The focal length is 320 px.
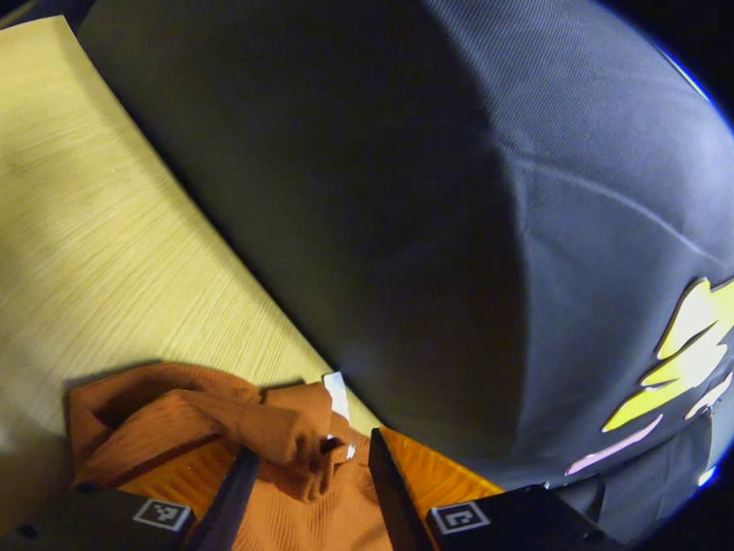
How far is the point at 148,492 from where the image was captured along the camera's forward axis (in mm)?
48

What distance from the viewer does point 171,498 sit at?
1.95 inches

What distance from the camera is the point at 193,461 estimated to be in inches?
3.02

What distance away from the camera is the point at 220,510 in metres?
0.051

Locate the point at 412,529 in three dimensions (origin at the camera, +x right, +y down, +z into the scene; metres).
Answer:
(0.014, 0.069, 0.051)

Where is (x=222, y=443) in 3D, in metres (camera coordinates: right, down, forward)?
(-0.054, 0.072, 0.093)

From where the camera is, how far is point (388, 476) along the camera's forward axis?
0.273ft

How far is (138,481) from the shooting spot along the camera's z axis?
52 mm

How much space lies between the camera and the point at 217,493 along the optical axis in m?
0.058

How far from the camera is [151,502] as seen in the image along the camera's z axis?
0.129 feet

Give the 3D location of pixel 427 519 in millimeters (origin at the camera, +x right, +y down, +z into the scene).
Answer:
(18, 66, 52)

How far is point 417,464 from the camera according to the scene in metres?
0.086
